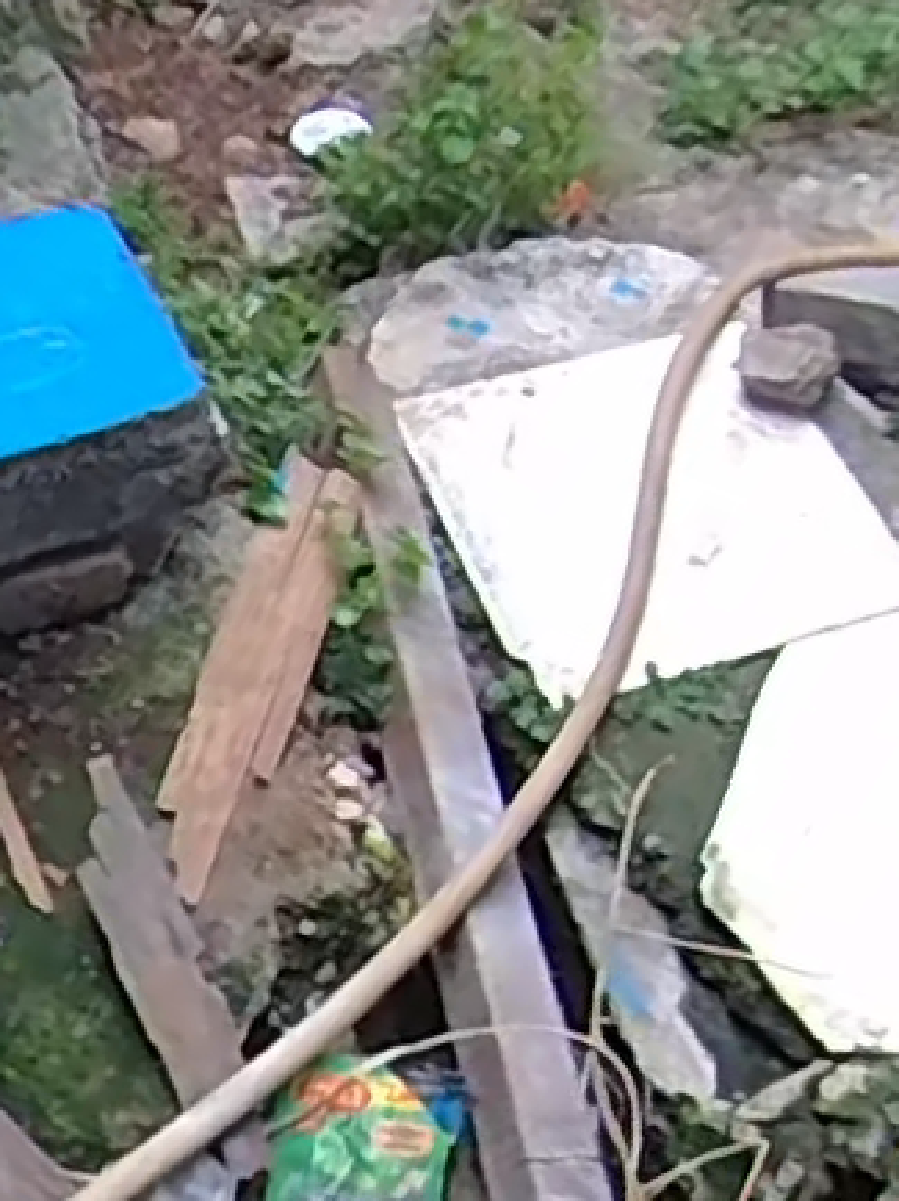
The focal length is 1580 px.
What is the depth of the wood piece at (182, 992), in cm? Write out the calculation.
Edges: (87, 761), (256, 1172)
Real size ≈ 24.0 cm
Size in pixels = √((256 − 87)² + (1172 − 761)²) = 444 px
Distance = focal length × real size / size in pixels = 1580 × 24.0 / 444 = 85.4 cm
